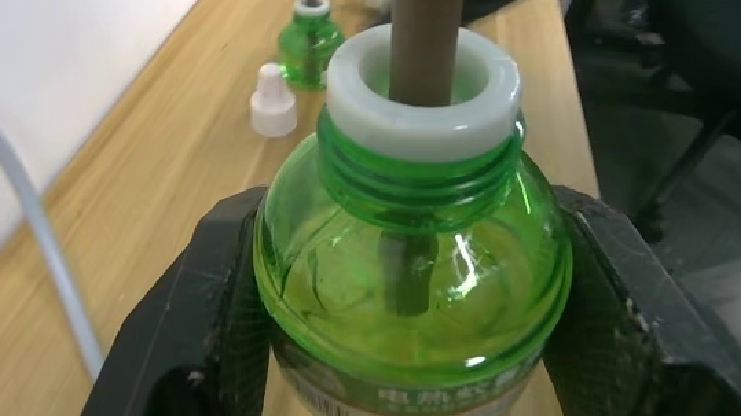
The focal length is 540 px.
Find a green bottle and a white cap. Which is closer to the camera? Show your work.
Green bottle: pixel (413, 272), depth ~ 6.5 cm
White cap: pixel (274, 99), depth ~ 29.1 cm
Depths: 6.5 < 29.1
Answer: green bottle
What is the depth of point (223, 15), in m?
0.40
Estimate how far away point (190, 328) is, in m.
0.06
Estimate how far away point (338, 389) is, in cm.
6.9
